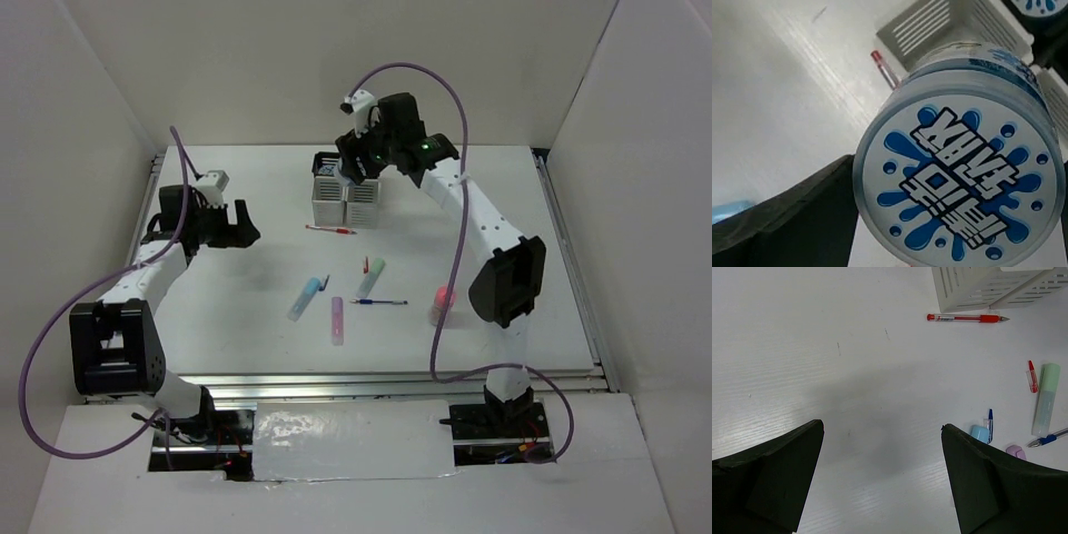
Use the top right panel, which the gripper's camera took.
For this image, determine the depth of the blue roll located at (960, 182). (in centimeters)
The blue roll located at (960, 182) sits about 13.2 centimeters away.
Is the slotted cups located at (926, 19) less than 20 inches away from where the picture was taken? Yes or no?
Yes
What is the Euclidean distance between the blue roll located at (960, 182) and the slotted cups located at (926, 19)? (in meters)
Roughly 0.229 meters in a straight line.
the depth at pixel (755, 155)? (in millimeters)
Roughly 421 millimeters.
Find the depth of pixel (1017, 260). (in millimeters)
Estimated at 138 millimeters.
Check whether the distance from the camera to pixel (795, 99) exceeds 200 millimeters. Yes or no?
Yes
